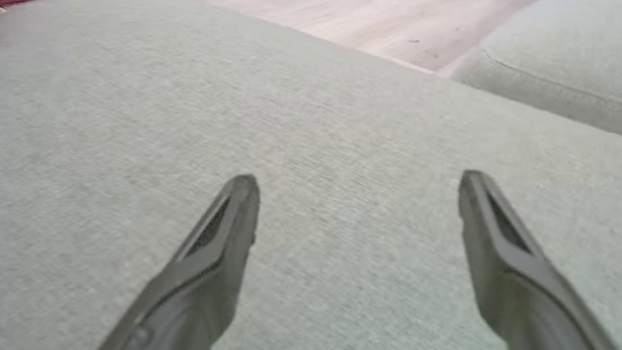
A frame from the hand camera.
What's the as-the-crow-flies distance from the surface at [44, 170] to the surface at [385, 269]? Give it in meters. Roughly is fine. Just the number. 0.15
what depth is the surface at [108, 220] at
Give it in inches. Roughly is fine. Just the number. 8
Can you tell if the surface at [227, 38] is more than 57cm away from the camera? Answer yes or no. no
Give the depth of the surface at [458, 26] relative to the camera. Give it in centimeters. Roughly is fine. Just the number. 152
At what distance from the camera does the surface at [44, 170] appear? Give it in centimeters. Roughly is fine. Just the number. 22
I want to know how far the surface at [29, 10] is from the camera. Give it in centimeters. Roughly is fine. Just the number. 39
